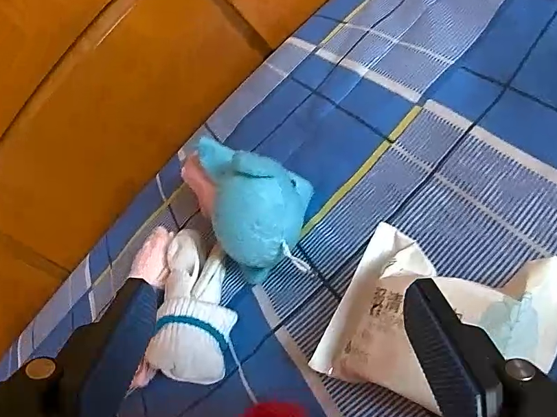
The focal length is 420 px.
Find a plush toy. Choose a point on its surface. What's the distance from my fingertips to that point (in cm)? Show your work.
Where the fingertips would meet: at (282, 283), depth ~ 12.9 cm
Plush toy: at (259, 214), depth ~ 24.4 cm
Forward = object depth - fingertip depth = 24.4 - 12.9 = 11.5 cm
Right of the fingertips ~ -1.2 cm
Down from the fingertips ~ -0.9 cm
Straight-line distance = sqrt(forward**2 + right**2 + down**2) = sqrt(11.5**2 + (-1.2)**2 + (-0.9)**2) = 11.6 cm
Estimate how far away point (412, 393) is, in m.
0.150
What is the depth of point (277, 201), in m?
0.244
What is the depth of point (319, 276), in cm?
25.1
